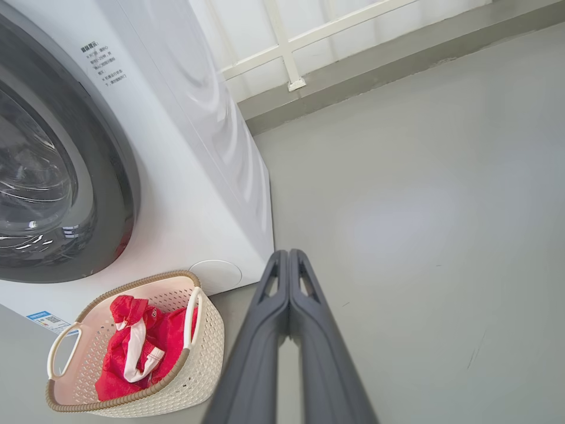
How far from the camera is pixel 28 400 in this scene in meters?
0.67

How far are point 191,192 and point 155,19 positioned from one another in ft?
0.91

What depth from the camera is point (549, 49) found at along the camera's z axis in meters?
1.02

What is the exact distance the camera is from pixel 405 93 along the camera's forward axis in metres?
1.16

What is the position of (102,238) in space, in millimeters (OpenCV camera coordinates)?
(-309, 45, 484)

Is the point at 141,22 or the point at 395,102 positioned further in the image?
the point at 395,102

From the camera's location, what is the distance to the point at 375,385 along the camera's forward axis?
44.4cm

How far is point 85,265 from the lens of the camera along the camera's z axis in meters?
0.52

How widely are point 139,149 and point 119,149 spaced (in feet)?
0.12

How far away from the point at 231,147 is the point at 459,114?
735mm

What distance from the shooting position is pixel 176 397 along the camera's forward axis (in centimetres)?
45.1

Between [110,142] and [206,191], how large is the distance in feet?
0.51

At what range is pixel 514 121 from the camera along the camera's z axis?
81.0 centimetres

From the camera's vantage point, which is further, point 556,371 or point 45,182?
point 45,182

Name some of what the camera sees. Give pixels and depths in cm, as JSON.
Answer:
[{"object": "white railing", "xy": [285, 40], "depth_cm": 126.7}]

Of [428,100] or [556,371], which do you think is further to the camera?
[428,100]

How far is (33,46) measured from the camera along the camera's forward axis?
31.5 centimetres

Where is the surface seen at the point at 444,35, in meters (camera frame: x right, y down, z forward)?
(0.664, -0.726, 1.230)
